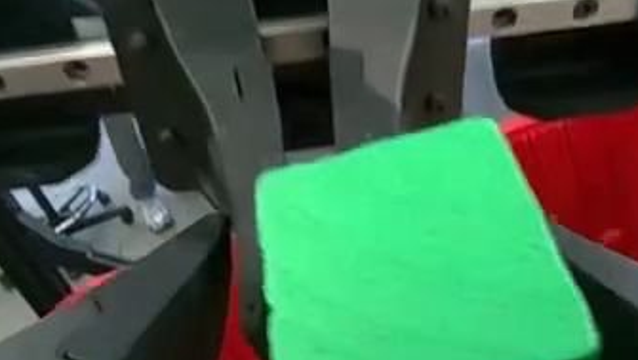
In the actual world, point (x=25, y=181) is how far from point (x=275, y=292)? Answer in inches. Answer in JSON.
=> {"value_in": 4.8}
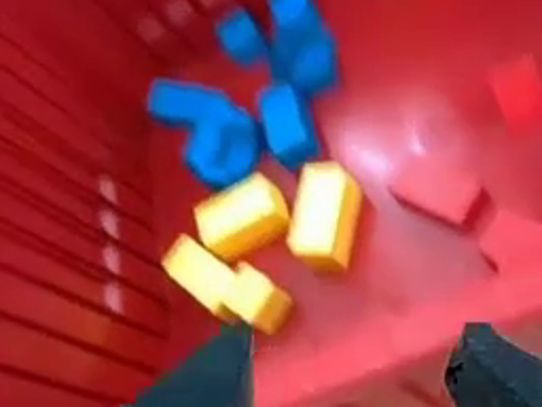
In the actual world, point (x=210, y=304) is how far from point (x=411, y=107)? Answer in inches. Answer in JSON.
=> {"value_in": 8.0}
